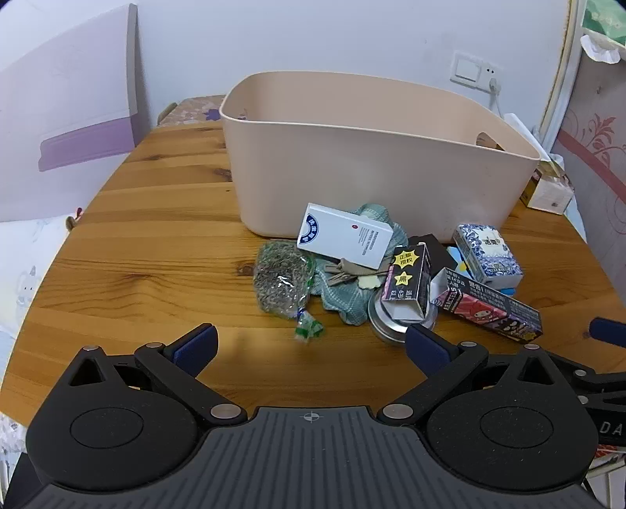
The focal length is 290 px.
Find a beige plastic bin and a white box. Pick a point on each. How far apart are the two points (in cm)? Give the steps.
Beige plastic bin: at (337, 140), depth ≈ 18.1 cm
White box: at (329, 232), depth ≈ 18.9 cm
Gap across the image ≈ 6.1 cm
Depth gap = 18.9 − 18.1 = 0.8 cm
Distance = √(gap across the image² + depth gap²) = √(6.1² + 0.8²) = 6.2 cm
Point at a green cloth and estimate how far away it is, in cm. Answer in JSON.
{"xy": [344, 297], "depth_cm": 19.9}
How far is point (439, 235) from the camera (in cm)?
25.4
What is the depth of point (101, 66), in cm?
44.0
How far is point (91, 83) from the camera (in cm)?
45.6
